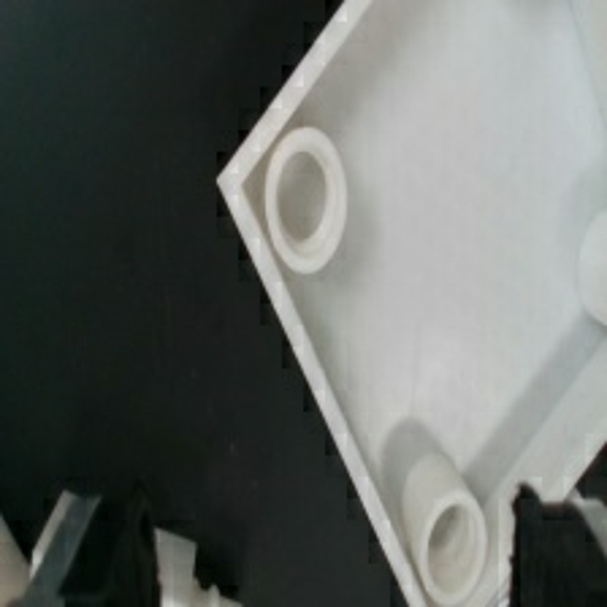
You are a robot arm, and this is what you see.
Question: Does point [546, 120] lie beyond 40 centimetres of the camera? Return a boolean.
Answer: false

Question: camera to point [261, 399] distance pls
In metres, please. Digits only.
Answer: 0.207

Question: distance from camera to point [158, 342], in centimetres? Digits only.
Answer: 19.7

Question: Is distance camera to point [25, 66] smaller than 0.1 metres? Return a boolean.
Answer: false

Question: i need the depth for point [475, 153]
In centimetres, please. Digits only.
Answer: 20.3

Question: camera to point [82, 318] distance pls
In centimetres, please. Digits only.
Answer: 19.2

